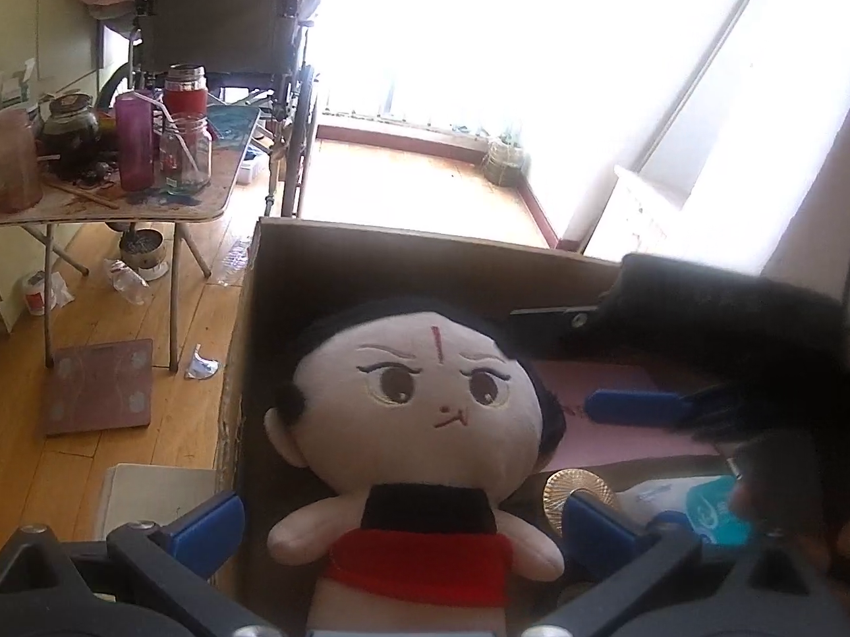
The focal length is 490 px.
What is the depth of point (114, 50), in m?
1.301
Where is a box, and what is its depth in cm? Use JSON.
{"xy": [308, 271], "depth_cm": 29.5}
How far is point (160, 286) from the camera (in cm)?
128.6
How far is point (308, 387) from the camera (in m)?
0.229
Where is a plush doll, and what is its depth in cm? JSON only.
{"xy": [404, 405], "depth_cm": 21.9}
